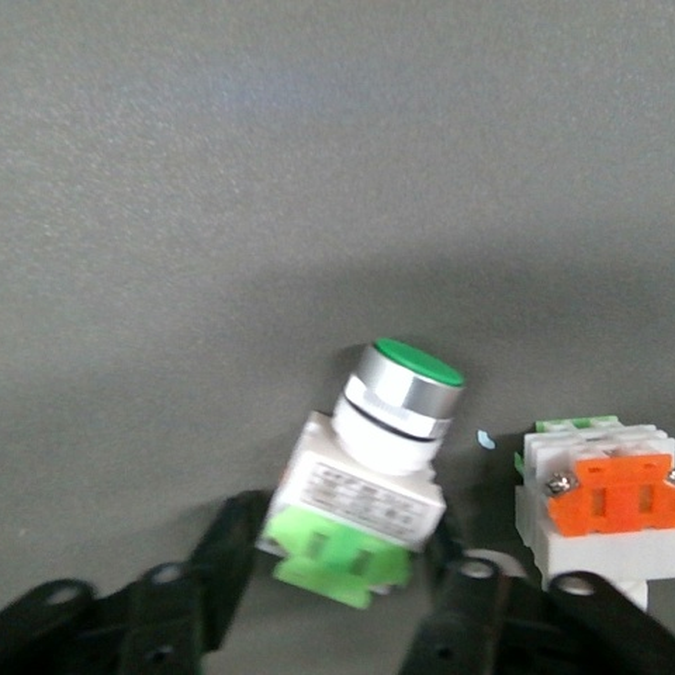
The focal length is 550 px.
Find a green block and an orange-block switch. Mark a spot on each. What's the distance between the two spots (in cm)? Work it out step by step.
Green block: at (335, 561), depth ≈ 13.1 cm
Orange-block switch: at (623, 492), depth ≈ 13.2 cm
Difference across the image ≈ 7.2 cm
Depth difference = 13.2 − 13.1 = 0.1 cm
Distance = √(difference across the image² + depth difference²) = √(7.2² + 0.1²) = 7.2 cm
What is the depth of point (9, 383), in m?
0.148
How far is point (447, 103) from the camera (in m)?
0.138
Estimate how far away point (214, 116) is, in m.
0.136
